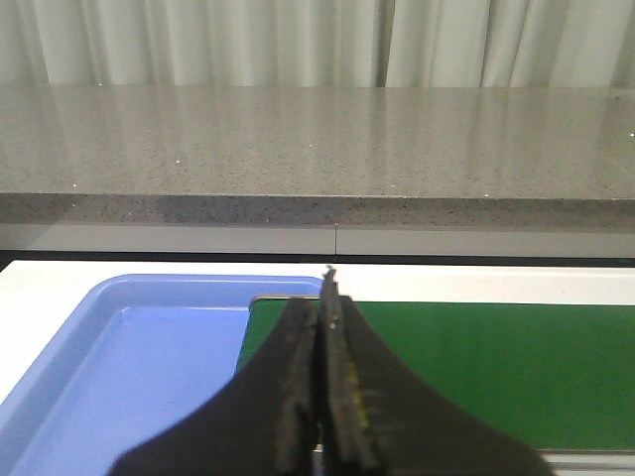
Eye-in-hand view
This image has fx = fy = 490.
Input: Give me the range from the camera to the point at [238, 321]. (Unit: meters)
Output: I'd estimate 0.512 m.
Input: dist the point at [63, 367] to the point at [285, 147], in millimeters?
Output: roughly 432 mm
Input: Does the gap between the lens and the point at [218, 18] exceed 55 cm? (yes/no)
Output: Yes.
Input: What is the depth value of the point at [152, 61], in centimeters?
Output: Approximately 117.3 cm.
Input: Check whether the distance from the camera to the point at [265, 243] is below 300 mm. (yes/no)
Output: No.
